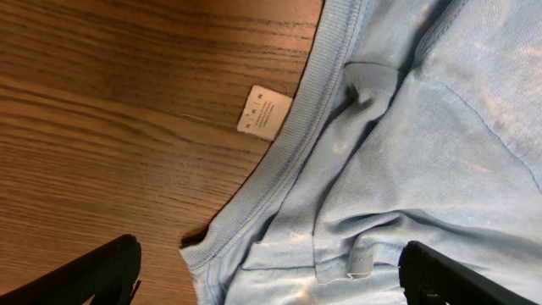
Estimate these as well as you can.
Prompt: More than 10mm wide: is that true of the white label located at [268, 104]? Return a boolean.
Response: true

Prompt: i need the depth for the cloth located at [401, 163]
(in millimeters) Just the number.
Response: 165

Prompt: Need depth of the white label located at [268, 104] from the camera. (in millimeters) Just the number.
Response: 147

